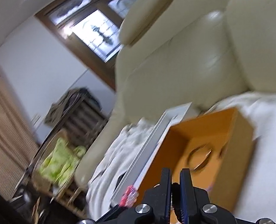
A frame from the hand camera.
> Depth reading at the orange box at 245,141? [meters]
0.241 m
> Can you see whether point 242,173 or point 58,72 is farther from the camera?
Point 58,72
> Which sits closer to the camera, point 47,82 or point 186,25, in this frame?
Point 186,25
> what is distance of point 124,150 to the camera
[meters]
0.727 m
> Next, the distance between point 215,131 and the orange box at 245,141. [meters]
0.102 m
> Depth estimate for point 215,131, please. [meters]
0.343 m
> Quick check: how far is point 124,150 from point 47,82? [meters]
2.491 m
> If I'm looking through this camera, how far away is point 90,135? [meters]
2.182 m
